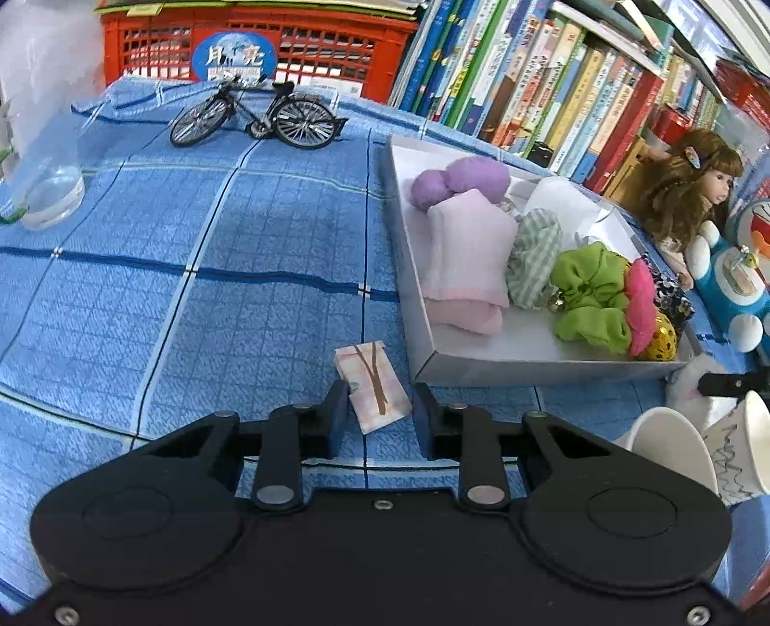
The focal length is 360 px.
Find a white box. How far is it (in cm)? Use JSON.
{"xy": [445, 355], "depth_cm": 16.3}
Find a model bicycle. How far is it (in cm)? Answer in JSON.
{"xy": [301, 120], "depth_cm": 32.1}
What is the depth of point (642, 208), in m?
0.441
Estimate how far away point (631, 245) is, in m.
0.343
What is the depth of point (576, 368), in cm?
19.0
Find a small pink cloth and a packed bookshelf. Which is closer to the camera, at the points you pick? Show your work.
Small pink cloth: at (471, 233), depth ~ 19.2 cm
Packed bookshelf: at (562, 87), depth ~ 38.9 cm
Depths: 19.2 < 38.9
Answer: small pink cloth
